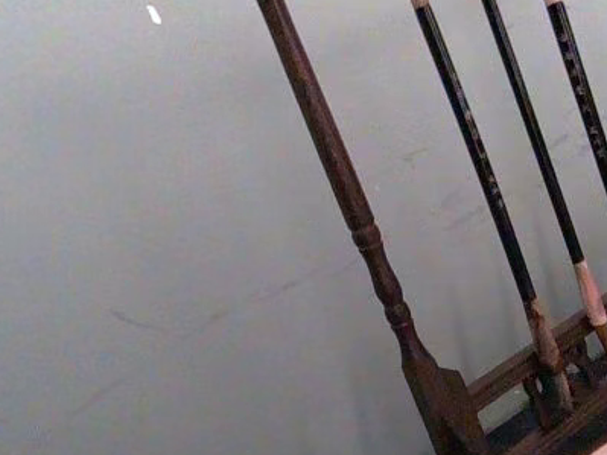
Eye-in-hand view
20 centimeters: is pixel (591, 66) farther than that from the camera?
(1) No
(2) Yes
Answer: 2
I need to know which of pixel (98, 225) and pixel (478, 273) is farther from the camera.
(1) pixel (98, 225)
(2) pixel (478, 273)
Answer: 2
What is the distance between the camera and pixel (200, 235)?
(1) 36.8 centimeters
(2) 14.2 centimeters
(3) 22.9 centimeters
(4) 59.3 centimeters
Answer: 1
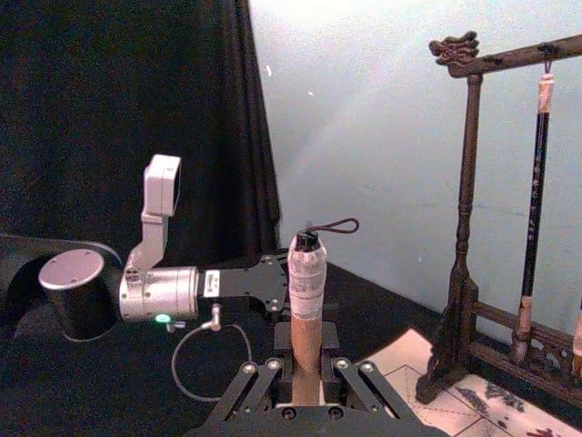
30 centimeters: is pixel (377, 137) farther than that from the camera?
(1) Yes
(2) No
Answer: 1
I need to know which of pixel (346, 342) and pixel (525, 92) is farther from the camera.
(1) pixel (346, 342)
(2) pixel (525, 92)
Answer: 1
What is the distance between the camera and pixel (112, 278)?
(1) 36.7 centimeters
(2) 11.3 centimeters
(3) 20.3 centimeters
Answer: 1
